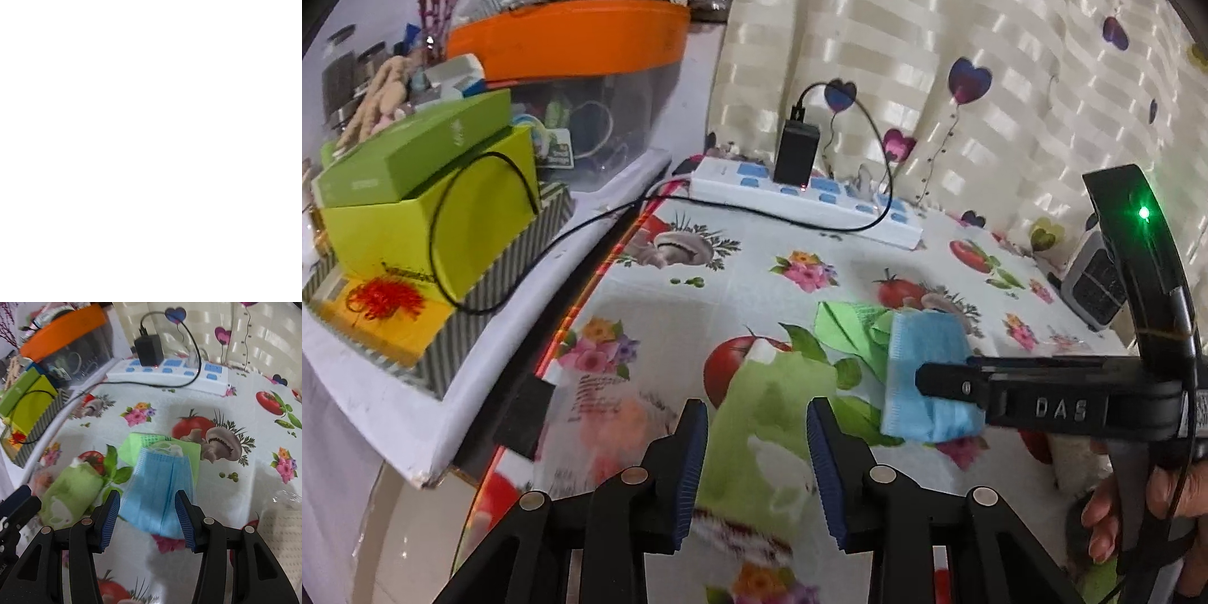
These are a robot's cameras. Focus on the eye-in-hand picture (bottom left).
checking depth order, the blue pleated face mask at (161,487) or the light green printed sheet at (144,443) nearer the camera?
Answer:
The blue pleated face mask, it seems.
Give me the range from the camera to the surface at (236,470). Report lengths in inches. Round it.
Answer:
Roughly 6 in.
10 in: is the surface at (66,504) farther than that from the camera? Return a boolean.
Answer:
false
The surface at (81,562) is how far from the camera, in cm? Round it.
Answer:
It's roughly 4 cm from the lens.
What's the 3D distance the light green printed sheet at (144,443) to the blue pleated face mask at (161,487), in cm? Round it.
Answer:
It's about 8 cm.
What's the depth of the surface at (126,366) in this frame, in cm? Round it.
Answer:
Approximately 28 cm.
